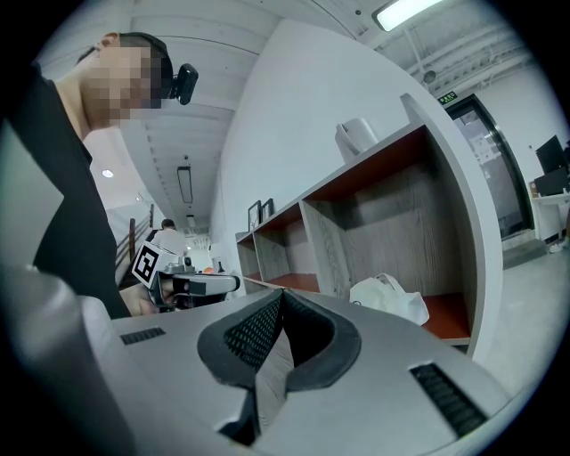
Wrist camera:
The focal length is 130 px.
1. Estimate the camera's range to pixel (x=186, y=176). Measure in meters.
1.739 meters, roughly.
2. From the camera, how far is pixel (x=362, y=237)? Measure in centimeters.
Approximately 30.5 centimeters.
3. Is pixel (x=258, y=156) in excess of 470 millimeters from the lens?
Yes
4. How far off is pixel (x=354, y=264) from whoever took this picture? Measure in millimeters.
322 millimeters.
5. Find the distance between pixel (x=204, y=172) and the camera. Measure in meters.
It's roughly 2.224 meters from the lens.
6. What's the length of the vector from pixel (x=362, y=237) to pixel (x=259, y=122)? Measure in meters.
approx 0.893 meters
